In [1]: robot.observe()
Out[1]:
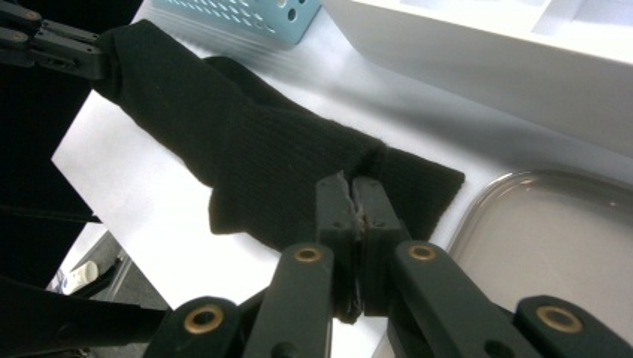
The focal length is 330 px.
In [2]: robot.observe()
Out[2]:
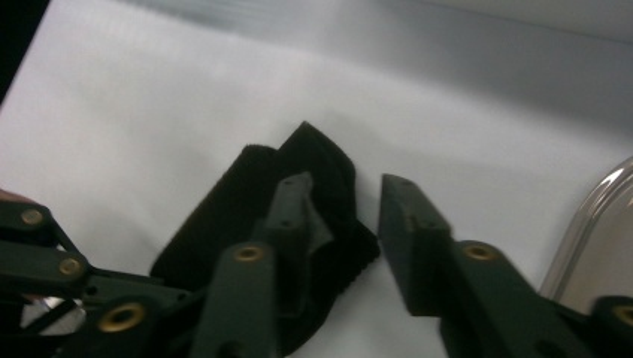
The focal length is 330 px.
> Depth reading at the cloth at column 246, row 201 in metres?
~0.13 metres
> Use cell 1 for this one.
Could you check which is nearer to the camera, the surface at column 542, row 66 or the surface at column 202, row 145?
The surface at column 542, row 66
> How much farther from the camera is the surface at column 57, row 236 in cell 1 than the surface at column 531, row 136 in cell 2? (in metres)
1.07 metres
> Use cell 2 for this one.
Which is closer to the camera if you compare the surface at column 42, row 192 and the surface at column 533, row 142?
The surface at column 533, row 142
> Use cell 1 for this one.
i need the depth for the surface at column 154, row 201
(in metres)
~0.30 metres
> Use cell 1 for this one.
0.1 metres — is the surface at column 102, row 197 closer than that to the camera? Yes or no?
No
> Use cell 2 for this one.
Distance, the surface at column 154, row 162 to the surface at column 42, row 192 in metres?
~0.13 metres
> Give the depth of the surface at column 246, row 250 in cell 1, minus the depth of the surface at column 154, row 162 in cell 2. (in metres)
0.03 metres
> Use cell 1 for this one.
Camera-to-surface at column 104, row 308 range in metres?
~0.43 metres
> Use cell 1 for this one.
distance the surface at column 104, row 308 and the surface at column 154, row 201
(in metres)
~0.25 metres
